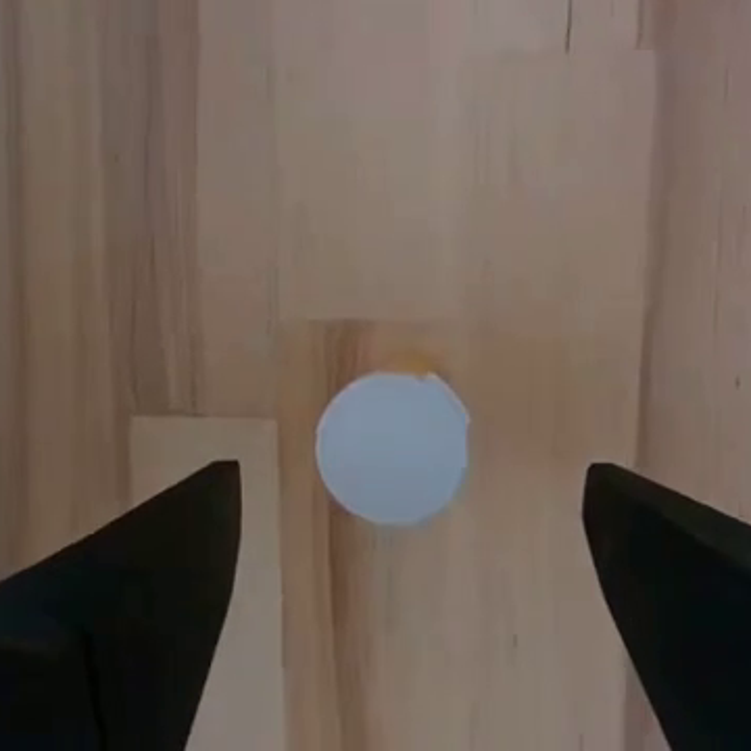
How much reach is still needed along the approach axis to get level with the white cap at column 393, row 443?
1.3 centimetres

